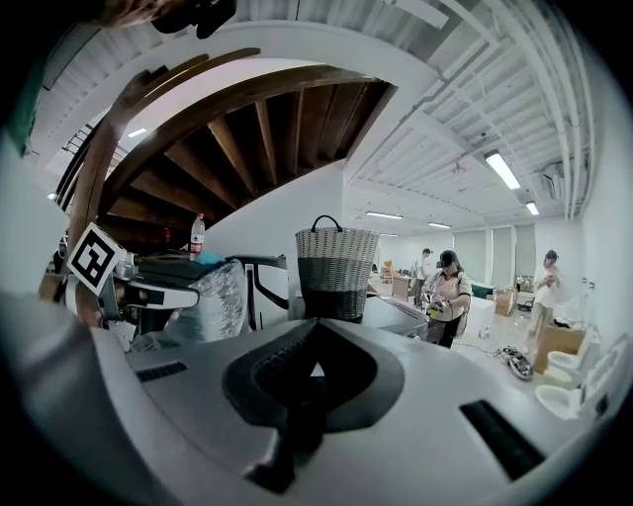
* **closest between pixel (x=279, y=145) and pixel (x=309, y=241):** Pixel (x=309, y=241)
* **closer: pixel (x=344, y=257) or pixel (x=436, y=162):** Pixel (x=344, y=257)
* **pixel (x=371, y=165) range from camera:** 2.23 m
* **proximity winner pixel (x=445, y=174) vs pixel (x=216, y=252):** Pixel (x=216, y=252)
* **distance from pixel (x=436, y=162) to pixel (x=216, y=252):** 3.35 m
